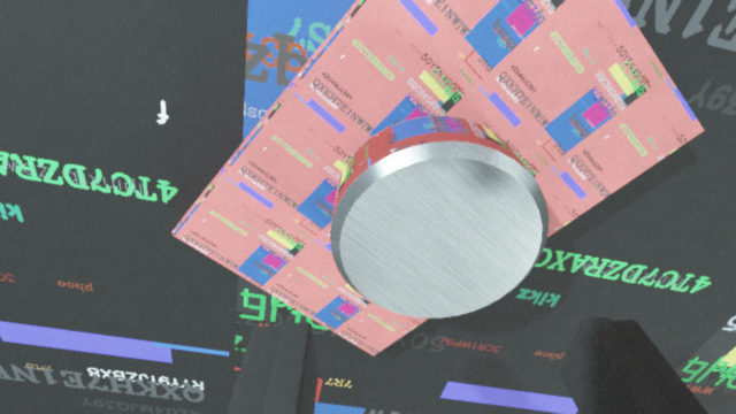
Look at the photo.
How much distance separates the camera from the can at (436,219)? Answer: 0.140 m.
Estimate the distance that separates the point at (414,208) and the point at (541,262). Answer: 0.123 m.
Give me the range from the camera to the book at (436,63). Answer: 0.144 m.
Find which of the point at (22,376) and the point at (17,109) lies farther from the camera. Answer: The point at (22,376).
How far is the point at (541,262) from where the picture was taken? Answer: 0.222 m.
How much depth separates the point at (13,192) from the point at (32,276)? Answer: 0.031 m.
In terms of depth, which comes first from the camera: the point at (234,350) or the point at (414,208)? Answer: The point at (414,208).
